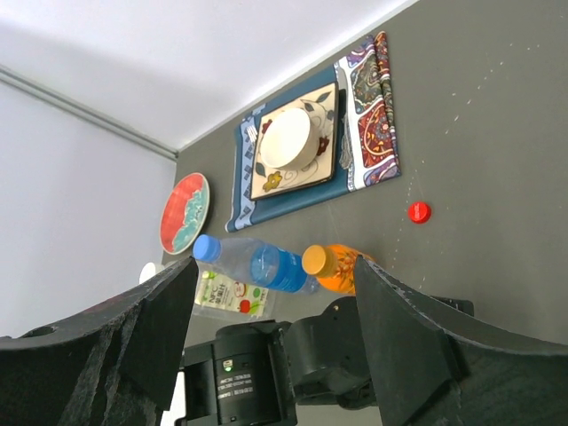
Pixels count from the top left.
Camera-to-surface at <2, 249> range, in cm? I'd estimate 75.3 centimetres.
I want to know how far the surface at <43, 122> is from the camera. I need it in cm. It's 87.7 centimetres away.
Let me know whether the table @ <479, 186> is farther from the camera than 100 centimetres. no
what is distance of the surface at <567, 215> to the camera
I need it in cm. It's 37.3 centimetres away.
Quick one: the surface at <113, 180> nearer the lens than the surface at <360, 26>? no
